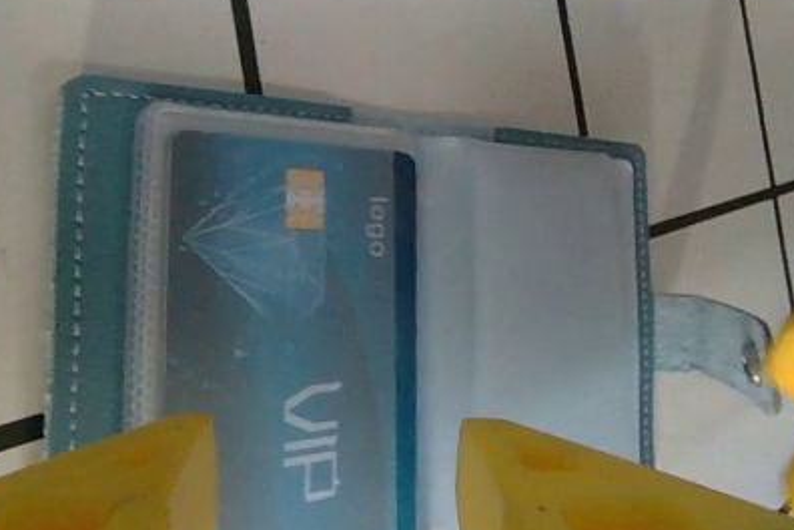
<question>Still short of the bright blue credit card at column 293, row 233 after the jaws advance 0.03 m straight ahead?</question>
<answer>Yep</answer>
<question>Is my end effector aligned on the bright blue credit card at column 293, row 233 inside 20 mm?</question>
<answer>Yep</answer>
